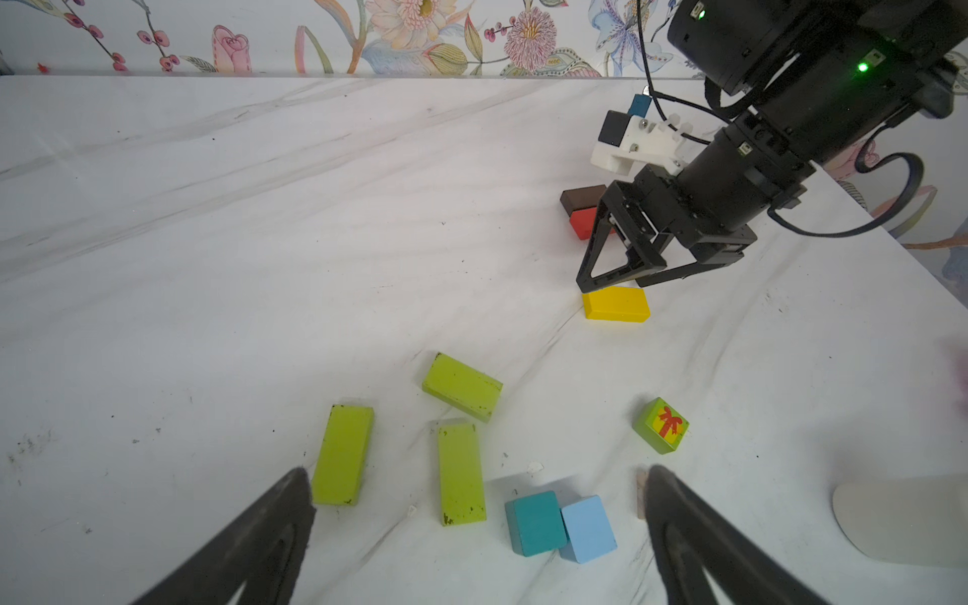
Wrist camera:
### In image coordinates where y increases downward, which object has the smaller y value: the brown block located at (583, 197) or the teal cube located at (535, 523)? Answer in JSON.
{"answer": "the brown block"}

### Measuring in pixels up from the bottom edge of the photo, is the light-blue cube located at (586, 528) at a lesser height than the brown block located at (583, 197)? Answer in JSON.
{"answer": "yes"}

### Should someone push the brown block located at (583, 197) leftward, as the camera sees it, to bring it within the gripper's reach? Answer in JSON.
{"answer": "yes"}

